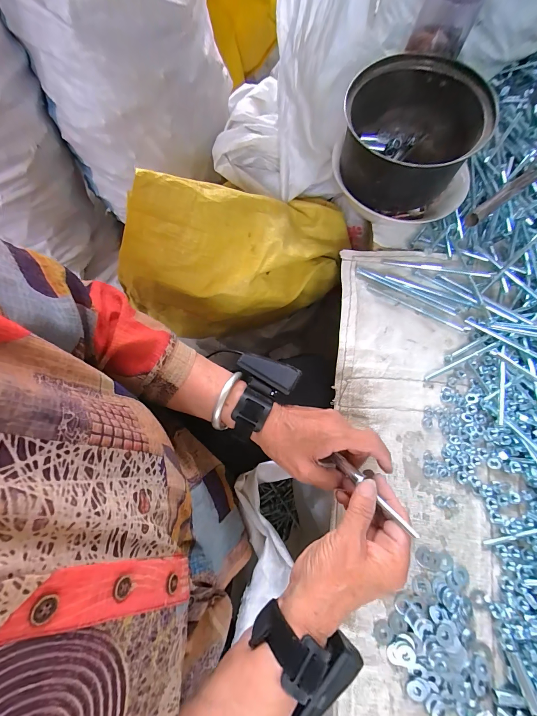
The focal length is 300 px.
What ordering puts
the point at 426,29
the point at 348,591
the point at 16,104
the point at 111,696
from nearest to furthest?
the point at 111,696 → the point at 348,591 → the point at 16,104 → the point at 426,29

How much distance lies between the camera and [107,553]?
0.189 m

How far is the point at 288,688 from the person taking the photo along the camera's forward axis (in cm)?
21.2

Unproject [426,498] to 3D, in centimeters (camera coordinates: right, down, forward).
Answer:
(18.6, 16.6, 35.0)

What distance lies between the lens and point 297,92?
418 millimetres

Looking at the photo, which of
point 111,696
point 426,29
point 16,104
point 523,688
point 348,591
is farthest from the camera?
point 426,29

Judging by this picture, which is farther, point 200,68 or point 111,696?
point 200,68

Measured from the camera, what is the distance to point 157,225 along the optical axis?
0.368m

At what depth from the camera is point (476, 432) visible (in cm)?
36.9

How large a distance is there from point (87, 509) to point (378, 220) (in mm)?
502

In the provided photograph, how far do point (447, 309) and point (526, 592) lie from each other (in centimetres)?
33.4

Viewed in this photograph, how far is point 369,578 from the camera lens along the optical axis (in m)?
0.237

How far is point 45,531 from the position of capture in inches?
6.52

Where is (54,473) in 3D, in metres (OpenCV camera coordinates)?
(-0.128, 0.069, 0.177)

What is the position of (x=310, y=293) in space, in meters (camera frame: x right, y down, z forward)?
(0.074, -0.116, 0.531)

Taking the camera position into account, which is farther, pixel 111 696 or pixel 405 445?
pixel 405 445

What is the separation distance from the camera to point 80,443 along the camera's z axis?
7.64 inches

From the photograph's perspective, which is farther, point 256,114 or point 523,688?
point 256,114

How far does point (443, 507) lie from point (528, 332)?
261 mm

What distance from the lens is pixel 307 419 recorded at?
0.310 metres

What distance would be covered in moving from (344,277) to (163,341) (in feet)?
0.895

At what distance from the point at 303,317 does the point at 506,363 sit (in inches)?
13.20

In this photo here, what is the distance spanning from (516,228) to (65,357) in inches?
22.83
